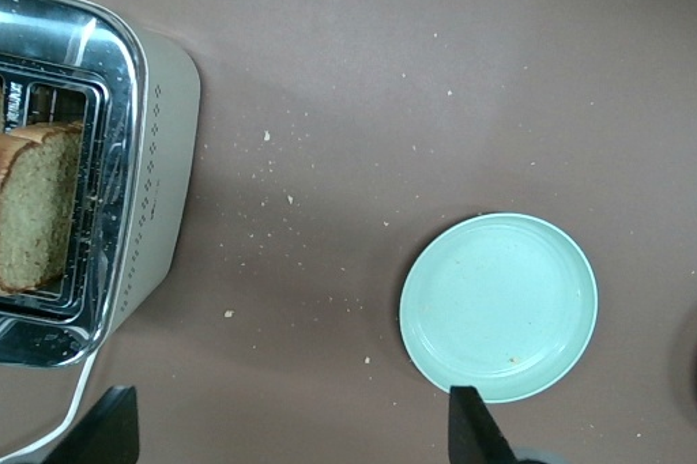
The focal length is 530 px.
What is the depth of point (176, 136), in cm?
42.4
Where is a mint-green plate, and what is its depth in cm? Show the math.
Pixel: (497, 304)
Endpoints: (405, 280), (591, 332)
Span in pixels = √((591 − 405)² + (332 − 280)²) = 193 px
Physical span ≈ 19.9 cm
Depth = focal length × physical span ÷ span in pixels = 530 × 19.9 ÷ 193 = 54.6 cm
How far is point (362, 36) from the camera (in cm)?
49.9
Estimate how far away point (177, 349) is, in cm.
54.5
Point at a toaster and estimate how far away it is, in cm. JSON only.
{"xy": [68, 61], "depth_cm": 32.1}
